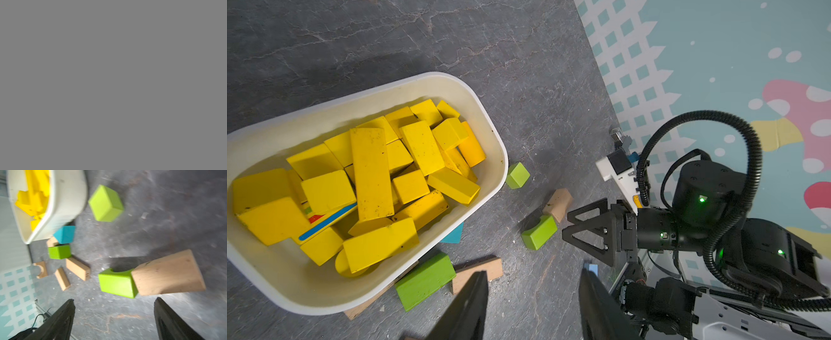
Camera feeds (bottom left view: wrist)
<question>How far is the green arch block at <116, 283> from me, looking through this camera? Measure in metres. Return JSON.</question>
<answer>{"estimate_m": 0.136}</answer>
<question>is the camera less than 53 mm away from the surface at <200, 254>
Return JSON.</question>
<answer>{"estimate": false}</answer>
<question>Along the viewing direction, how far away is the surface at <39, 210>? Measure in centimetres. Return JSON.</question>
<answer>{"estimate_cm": 20.9}</answer>
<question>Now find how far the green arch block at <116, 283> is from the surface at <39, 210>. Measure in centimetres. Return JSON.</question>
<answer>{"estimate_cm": 22.6}</answer>
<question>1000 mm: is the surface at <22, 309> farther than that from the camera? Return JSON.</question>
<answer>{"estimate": false}</answer>
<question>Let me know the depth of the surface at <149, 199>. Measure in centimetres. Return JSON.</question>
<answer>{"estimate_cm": 11.3}</answer>
